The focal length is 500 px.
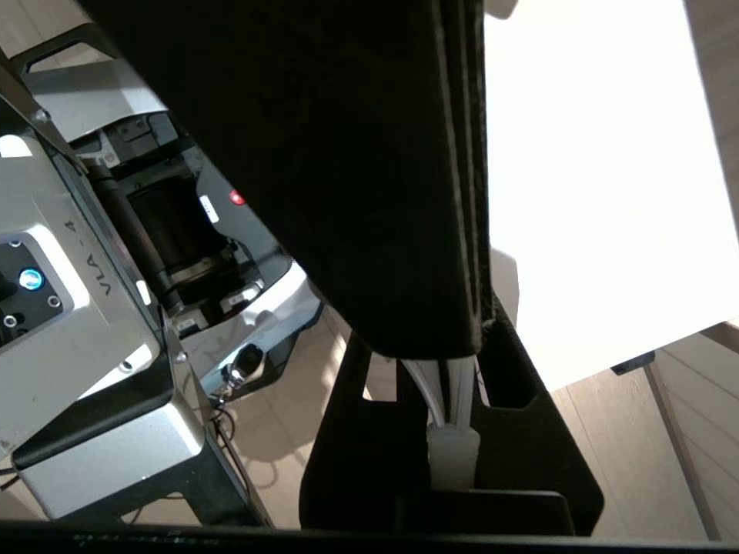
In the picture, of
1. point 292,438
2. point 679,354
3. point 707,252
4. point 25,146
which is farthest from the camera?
point 292,438

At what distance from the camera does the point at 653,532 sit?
1.215 m

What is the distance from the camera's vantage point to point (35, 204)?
1.107 ft

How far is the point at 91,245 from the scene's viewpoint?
382 millimetres

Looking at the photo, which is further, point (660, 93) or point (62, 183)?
point (62, 183)

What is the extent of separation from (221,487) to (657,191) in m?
0.395

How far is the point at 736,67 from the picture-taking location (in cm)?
22.3

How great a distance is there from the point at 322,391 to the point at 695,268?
2.977 ft

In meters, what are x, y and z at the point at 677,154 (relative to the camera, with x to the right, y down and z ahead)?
(0.148, -0.059, 0.232)

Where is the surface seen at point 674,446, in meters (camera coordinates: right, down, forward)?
(0.722, 0.401, 1.135)

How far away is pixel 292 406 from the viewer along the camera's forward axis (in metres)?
1.081

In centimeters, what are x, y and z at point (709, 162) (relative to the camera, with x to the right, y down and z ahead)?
(16.5, -5.5, 23.3)

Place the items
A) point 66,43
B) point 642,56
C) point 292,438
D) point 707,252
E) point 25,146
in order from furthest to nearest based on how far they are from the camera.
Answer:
point 292,438, point 66,43, point 25,146, point 707,252, point 642,56

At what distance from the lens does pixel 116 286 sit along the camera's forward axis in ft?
1.273

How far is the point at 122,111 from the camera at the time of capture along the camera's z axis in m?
0.697

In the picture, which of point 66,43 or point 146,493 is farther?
point 66,43

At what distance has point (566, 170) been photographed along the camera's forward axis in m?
0.233

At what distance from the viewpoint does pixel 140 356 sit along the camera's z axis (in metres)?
0.393

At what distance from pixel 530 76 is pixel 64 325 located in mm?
301

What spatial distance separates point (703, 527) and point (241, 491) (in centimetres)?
129.4

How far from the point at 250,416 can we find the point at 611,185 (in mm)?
987

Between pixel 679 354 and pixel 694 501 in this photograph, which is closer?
pixel 679 354

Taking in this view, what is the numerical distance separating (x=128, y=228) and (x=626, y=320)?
1.390 ft
